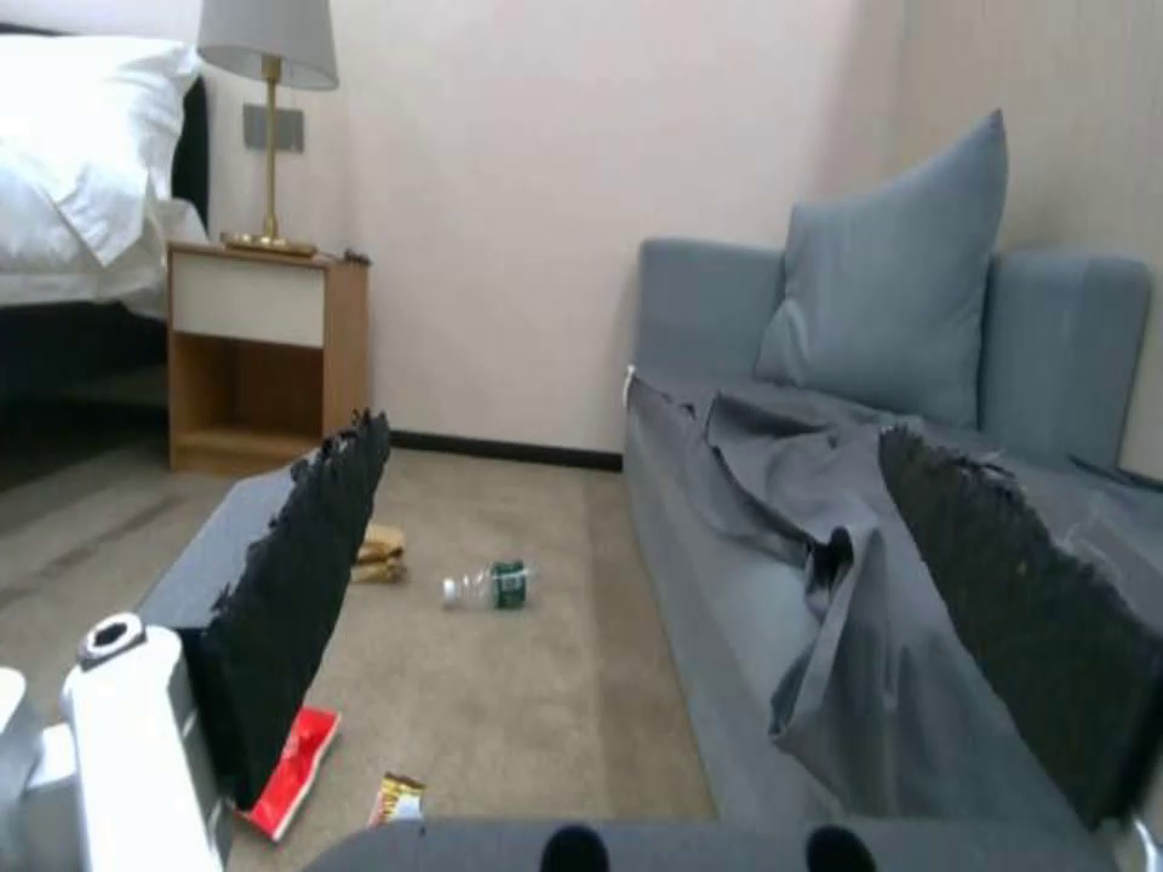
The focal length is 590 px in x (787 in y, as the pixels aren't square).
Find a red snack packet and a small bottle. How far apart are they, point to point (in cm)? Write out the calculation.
Red snack packet: at (316, 728), depth ~ 72.4 cm
Small bottle: at (498, 585), depth ~ 108.8 cm
Gap in the image plane ~ 18.4 cm
Depth gap = 108.8 - 72.4 = 36.4 cm
Straight-line distance = sqrt(gap in the image plane**2 + depth gap**2) = sqrt(18.4**2 + 36.4**2) = 40.8 cm
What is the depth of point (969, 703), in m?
0.414
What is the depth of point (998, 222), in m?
1.178
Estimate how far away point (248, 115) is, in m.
1.749
